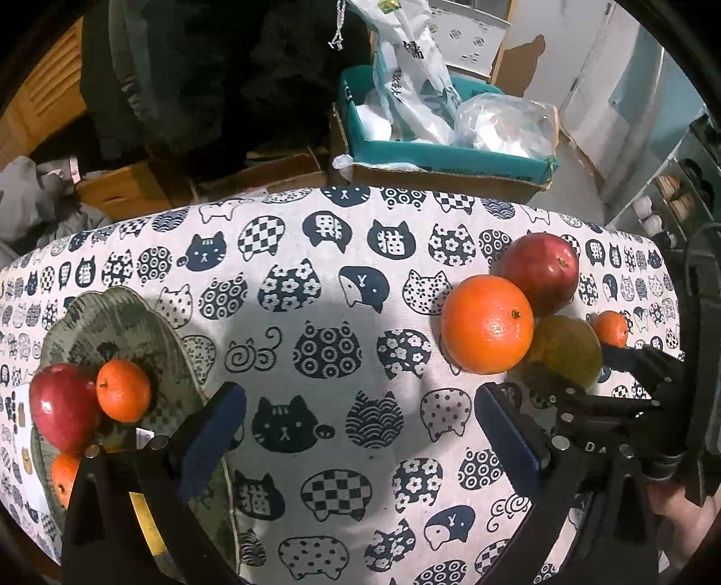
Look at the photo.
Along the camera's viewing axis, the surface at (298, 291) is 17.2 cm out.
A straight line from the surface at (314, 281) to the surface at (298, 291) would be 1.2 cm long.
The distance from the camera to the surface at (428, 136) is 34.0 cm.
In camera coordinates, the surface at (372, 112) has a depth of 36.3 cm.
